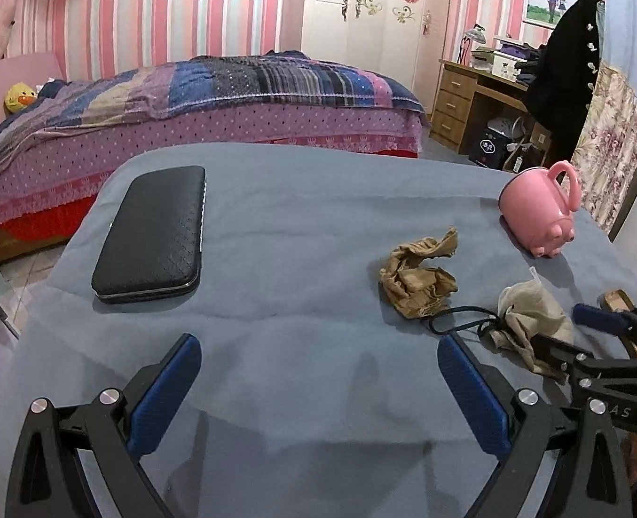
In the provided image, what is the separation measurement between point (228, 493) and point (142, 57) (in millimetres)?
3004

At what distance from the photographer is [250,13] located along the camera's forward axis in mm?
1943

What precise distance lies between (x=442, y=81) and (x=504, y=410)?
2623 mm

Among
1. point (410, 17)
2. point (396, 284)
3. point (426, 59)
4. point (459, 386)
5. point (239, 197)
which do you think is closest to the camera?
point (459, 386)

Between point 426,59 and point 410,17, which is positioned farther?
point 426,59

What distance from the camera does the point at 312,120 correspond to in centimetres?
95.7

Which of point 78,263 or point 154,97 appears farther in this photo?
point 154,97

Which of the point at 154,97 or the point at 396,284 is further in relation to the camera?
the point at 154,97

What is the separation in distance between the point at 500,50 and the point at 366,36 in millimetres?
1182

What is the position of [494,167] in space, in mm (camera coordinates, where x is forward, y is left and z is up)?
(1828, -1329, 687)

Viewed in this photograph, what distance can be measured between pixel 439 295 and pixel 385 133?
1.086m

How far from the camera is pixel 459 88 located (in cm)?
182.9

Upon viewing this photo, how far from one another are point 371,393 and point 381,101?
3.690 feet

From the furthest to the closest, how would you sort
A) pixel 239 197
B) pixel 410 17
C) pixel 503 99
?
pixel 410 17, pixel 503 99, pixel 239 197

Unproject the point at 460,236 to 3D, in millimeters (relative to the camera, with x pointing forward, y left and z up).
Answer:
(240, -129, 20)

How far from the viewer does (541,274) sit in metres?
0.217

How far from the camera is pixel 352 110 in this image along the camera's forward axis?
0.986 metres

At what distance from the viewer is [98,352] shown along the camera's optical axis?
5.06 inches

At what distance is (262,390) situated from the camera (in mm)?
131

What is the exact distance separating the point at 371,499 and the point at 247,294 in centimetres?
13.4

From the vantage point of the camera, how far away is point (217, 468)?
0.323ft

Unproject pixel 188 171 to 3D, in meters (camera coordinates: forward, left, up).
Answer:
(0.251, 0.125, 0.084)

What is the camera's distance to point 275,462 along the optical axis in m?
0.105
